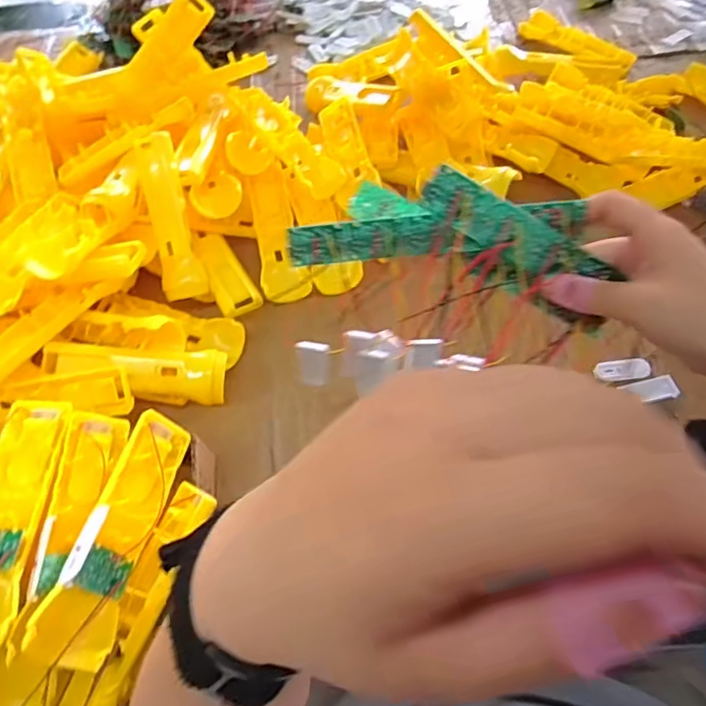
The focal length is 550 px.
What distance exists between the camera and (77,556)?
0.340 metres

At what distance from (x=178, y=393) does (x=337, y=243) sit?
0.257 m

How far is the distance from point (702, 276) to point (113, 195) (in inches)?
20.58

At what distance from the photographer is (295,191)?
602 millimetres

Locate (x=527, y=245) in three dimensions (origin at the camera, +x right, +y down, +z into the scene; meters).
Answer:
(0.101, -0.063, 0.316)

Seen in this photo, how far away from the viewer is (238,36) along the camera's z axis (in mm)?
796

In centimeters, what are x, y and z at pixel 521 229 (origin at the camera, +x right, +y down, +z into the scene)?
(9.6, -7.0, 31.1)

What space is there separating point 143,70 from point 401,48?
0.992ft

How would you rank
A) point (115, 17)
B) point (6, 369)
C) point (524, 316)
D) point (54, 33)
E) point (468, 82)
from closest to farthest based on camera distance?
point (524, 316) → point (6, 369) → point (468, 82) → point (115, 17) → point (54, 33)

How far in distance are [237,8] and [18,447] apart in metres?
0.718

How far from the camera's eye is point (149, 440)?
0.403m

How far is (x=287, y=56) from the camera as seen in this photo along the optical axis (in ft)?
2.573

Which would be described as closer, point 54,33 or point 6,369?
point 6,369

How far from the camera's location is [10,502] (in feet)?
1.195

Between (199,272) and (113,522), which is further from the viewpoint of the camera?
(199,272)

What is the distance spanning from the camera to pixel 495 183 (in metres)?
0.571

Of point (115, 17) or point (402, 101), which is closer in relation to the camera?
point (402, 101)

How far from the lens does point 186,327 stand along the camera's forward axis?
547 millimetres

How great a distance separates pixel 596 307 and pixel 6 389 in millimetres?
478

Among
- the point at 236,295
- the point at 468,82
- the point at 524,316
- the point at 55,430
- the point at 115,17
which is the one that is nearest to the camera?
the point at 524,316

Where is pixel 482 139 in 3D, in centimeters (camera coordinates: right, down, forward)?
(14.8, -24.5, 62.3)

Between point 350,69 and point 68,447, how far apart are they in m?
0.604

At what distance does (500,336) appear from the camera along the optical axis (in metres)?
0.354
